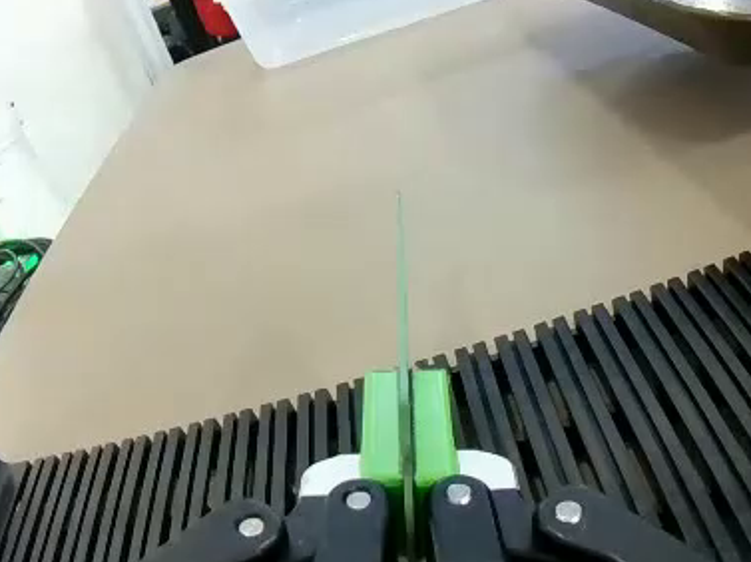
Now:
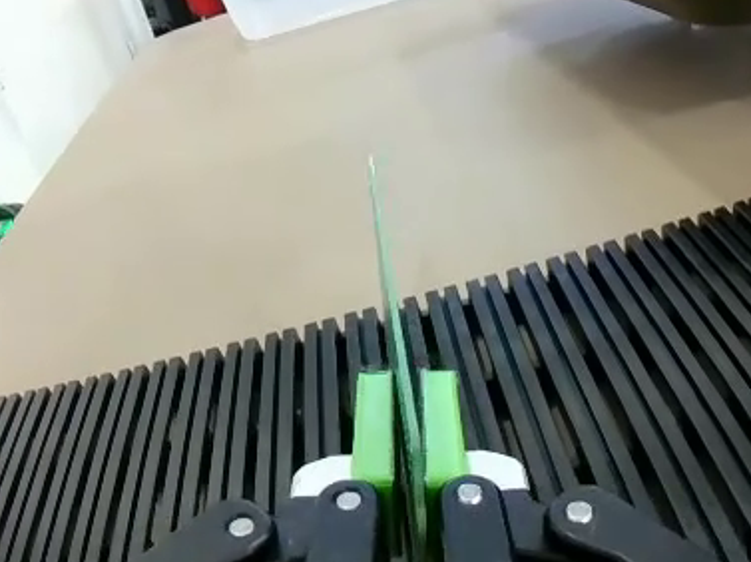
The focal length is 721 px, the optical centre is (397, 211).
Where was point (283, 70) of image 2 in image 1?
[302, 101]
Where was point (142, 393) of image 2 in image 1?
[179, 456]
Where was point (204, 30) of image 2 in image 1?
[220, 58]
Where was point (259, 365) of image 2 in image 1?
[294, 427]
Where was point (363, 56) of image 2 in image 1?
[381, 85]
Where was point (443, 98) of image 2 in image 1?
[463, 132]
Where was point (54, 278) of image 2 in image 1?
[83, 328]
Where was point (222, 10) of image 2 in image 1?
[236, 36]
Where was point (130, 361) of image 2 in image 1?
[165, 424]
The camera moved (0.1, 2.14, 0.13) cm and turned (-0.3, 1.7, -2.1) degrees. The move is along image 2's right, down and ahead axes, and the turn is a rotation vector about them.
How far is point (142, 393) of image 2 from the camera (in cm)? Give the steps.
In image 1: (179, 456)
Lens distortion: too large to triangulate
Estimated depth: about 26.2 cm
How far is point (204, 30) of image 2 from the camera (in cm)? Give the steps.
In image 1: (220, 58)
Lens distortion: too large to triangulate
Estimated depth: about 91.5 cm
